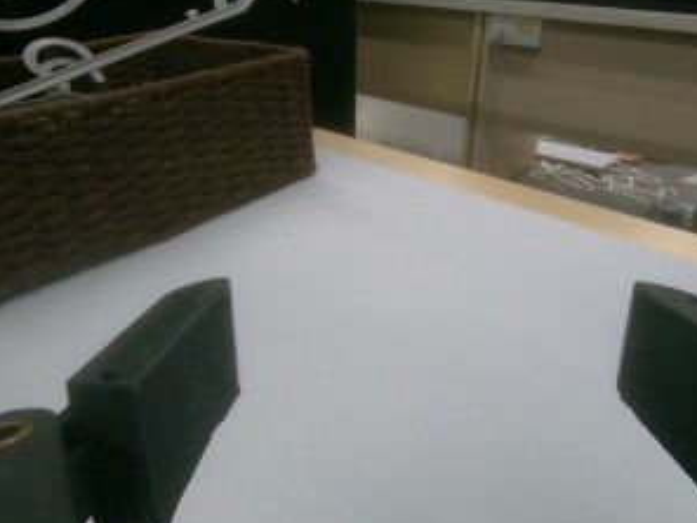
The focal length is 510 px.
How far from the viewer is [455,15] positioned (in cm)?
172.8

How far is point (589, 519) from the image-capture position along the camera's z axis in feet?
0.699

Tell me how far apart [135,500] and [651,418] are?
88 millimetres

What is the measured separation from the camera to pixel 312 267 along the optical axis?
0.394m

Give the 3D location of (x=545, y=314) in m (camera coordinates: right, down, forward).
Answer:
(0.132, 0.036, 0.334)

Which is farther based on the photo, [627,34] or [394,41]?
[394,41]

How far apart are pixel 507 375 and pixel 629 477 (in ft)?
0.262

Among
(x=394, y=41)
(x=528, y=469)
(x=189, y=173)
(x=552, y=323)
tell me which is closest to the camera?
(x=528, y=469)

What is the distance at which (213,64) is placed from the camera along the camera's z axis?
23.15 inches

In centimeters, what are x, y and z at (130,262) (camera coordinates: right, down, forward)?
(-16.8, 0.1, 40.6)

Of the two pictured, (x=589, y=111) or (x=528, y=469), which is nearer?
(x=528, y=469)

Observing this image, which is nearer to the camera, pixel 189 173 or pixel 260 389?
pixel 260 389

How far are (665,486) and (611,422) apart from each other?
3.9cm

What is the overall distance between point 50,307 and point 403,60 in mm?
1836

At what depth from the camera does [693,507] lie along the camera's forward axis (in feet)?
0.701

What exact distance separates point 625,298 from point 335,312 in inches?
8.00

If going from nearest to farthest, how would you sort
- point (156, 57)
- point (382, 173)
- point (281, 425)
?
point (281, 425)
point (382, 173)
point (156, 57)

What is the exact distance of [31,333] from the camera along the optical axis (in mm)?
337

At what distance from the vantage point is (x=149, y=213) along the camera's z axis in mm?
418

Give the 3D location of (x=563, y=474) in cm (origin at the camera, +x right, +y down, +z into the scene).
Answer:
(10.2, 10.1, 23.2)

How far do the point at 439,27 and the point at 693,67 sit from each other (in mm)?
823

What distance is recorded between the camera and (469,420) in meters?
0.262

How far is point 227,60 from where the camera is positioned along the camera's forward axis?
567mm
